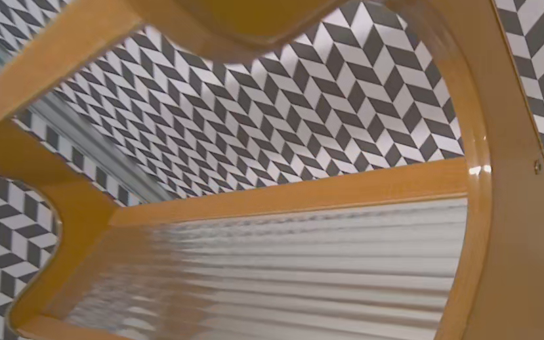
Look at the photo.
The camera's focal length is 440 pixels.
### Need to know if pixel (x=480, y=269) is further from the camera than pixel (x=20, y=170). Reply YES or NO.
NO

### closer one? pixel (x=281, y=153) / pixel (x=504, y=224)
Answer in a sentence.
Of pixel (x=281, y=153) and pixel (x=504, y=224), the shallower in depth is pixel (x=504, y=224).

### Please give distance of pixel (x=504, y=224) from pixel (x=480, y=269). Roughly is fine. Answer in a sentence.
In the real scene, pixel (x=504, y=224) and pixel (x=480, y=269) are separated by 2 centimeters, point to point.

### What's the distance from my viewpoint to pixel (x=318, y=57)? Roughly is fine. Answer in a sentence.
Pixel (x=318, y=57) lies at roughly 49 centimeters from the camera.

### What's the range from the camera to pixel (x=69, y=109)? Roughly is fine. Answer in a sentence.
Pixel (x=69, y=109) is at a depth of 83 centimeters.

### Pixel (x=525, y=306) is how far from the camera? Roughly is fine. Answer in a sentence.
From the viewpoint of this photo, pixel (x=525, y=306) is 16 centimeters away.

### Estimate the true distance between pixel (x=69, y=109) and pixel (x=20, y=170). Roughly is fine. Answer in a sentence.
Pixel (x=69, y=109) and pixel (x=20, y=170) sit about 42 centimeters from each other.

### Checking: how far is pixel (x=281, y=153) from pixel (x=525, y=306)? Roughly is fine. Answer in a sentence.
The distance separating pixel (x=281, y=153) and pixel (x=525, y=306) is roughly 48 centimeters.

